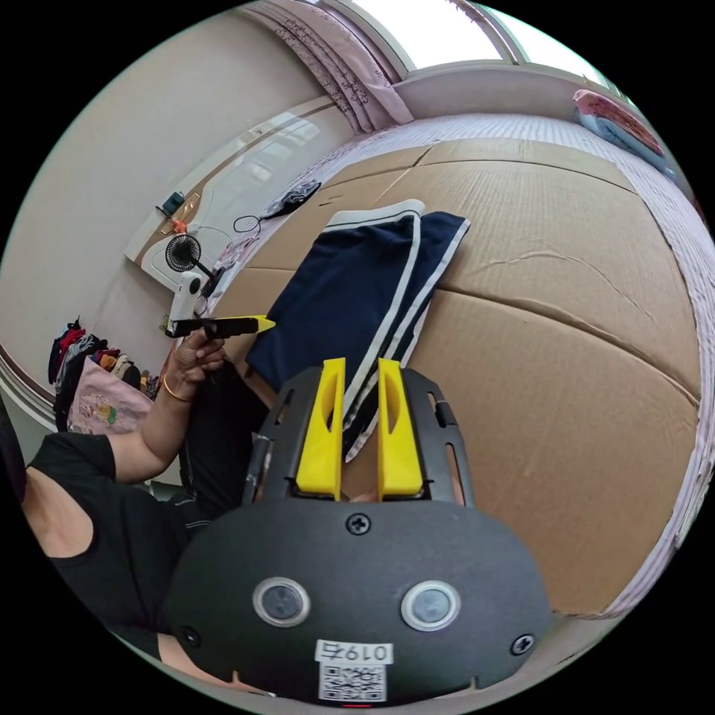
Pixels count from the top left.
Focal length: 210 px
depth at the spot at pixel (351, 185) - 0.877 meters.
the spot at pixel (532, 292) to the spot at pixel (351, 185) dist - 1.078 meters.
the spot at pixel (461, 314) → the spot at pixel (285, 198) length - 1.518 meters.
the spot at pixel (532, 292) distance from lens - 0.261 meters.
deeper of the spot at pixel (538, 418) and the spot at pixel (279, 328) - The spot at pixel (279, 328).
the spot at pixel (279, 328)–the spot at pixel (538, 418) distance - 0.552 meters.
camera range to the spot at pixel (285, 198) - 1.150 meters.
